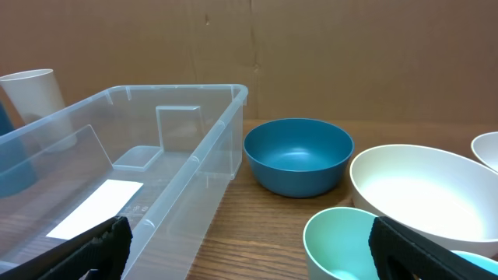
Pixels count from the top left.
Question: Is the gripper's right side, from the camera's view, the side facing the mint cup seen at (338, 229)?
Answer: Yes

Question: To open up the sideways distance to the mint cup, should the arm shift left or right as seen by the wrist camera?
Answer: Left

